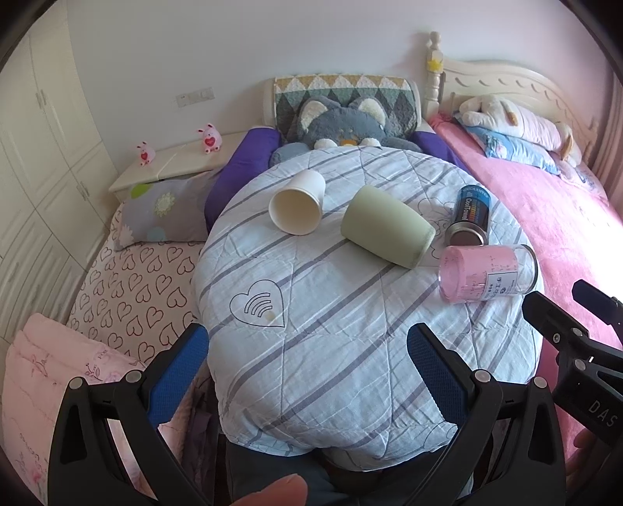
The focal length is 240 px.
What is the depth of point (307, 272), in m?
0.30
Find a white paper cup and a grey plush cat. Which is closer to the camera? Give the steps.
White paper cup: at (298, 202), depth ~ 31.9 cm
Grey plush cat: at (343, 125), depth ~ 86.9 cm
Compare the depths: 31.9 < 86.9
Answer: white paper cup
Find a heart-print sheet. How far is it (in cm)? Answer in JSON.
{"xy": [136, 288], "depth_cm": 83.8}
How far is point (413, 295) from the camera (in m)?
0.27
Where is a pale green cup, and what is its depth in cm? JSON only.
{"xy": [388, 226], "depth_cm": 26.5}
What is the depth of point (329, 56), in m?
0.90
